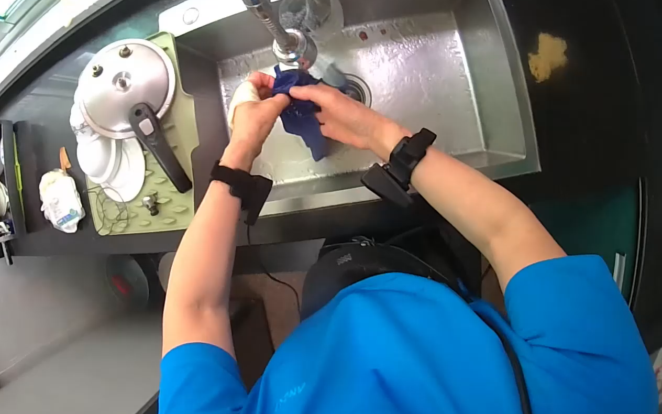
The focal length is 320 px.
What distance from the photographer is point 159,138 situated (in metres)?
0.504

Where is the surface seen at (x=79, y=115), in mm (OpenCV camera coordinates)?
(-492, -172, 471)

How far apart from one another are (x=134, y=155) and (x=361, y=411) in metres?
0.608

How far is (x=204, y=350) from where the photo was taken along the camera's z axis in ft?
0.910

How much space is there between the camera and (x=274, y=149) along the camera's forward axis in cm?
73.0

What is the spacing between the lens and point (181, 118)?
0.543 m

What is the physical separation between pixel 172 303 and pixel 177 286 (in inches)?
0.81

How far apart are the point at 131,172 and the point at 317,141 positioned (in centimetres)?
40.0

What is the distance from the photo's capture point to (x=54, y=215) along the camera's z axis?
0.585 meters

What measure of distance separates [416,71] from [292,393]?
0.660 meters

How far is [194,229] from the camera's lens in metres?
0.355

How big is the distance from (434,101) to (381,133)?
0.347 metres

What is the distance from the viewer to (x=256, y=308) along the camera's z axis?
4.845ft

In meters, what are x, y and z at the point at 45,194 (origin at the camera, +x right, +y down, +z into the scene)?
(-0.731, -0.017, 0.586)

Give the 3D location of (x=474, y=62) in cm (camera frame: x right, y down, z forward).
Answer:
(32.2, -31.0, 60.9)

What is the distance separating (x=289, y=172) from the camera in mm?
734

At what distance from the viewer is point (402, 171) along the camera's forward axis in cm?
39.6
